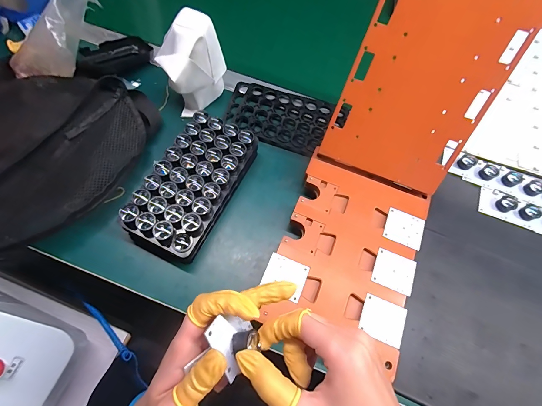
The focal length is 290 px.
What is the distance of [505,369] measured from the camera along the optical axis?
354 mm

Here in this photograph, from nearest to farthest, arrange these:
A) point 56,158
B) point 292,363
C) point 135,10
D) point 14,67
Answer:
point 292,363 < point 56,158 < point 14,67 < point 135,10

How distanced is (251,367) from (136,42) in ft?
1.768

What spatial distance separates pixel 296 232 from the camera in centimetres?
39.8

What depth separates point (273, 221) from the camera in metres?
0.409

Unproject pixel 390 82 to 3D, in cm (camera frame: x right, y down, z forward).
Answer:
(14.1, -14.3, 35.3)

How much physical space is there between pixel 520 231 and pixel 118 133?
0.587 metres

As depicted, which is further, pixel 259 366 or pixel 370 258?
pixel 370 258

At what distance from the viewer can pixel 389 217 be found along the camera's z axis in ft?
1.267

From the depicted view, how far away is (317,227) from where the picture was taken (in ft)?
1.230

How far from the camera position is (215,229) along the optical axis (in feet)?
1.300

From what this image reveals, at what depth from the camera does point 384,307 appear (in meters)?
0.336

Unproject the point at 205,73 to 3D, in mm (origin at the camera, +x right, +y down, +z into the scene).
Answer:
(-95, -186, 419)

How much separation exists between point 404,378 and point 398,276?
0.371 feet

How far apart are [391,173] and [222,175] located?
0.735 feet

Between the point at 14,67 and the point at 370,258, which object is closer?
the point at 370,258

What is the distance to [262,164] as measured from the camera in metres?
0.443

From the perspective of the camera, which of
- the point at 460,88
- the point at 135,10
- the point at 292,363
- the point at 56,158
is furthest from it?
the point at 135,10

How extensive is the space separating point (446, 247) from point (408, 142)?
151 mm

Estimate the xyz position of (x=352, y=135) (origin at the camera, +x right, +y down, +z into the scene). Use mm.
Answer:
(106, -88, 386)

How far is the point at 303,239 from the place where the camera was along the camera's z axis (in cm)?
36.7

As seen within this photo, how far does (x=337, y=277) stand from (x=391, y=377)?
4.45 inches

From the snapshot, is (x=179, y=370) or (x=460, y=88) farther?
(x=460, y=88)
